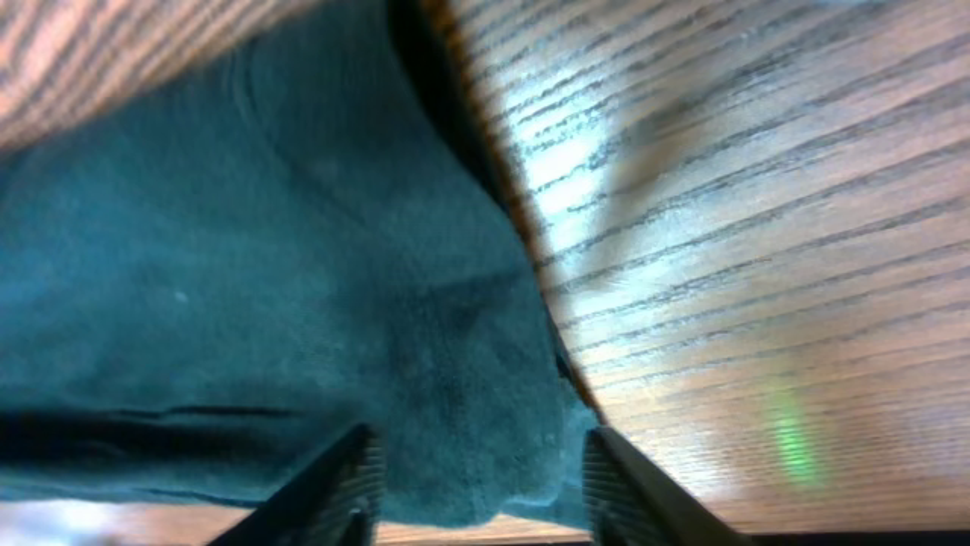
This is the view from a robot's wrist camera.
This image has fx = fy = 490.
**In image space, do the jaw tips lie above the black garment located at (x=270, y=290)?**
No.

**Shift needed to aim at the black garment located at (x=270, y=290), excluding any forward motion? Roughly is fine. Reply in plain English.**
In the wrist camera view, aligning the jaws with the black garment located at (x=270, y=290) takes a move of 5cm to the left and 2cm up.

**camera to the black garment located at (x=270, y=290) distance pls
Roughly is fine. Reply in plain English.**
The range from the camera to the black garment located at (x=270, y=290) is 11cm.

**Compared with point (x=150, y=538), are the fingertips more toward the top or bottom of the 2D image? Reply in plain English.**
The fingertips are nearer the top of the 2D image than point (x=150, y=538).

